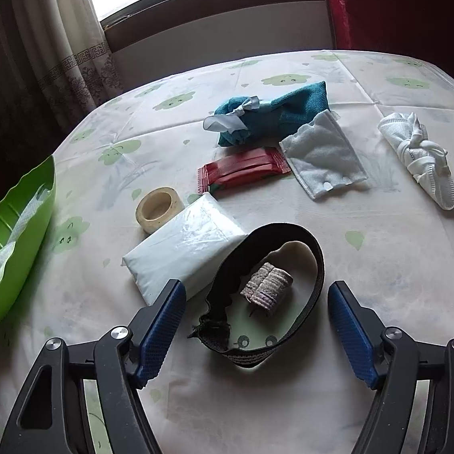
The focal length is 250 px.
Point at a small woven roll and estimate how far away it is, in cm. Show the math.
Position in the image: (267, 286)
Opposite edges: (255, 306), (279, 268)
Apparent size = √((279 - 255)² + (306 - 268)²) = 45 px
Real size ≈ 2.2 cm
Distance = focal length · real size / apparent size = 250 · 2.2 / 45 = 12.2 cm
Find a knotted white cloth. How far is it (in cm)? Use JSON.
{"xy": [419, 154], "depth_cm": 14.2}
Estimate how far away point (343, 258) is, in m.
0.132
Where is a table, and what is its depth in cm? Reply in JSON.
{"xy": [415, 267], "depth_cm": 11.9}
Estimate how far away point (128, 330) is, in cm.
7.3
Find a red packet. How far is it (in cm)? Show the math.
Position in the image: (242, 171)
Opposite edges: (197, 181), (283, 157)
Apparent size = √((283 - 197)² + (181 - 157)²) = 89 px
Real size ≈ 7.0 cm
Distance = focal length · real size / apparent size = 250 · 7.0 / 89 = 19.7 cm
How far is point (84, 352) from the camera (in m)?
0.063
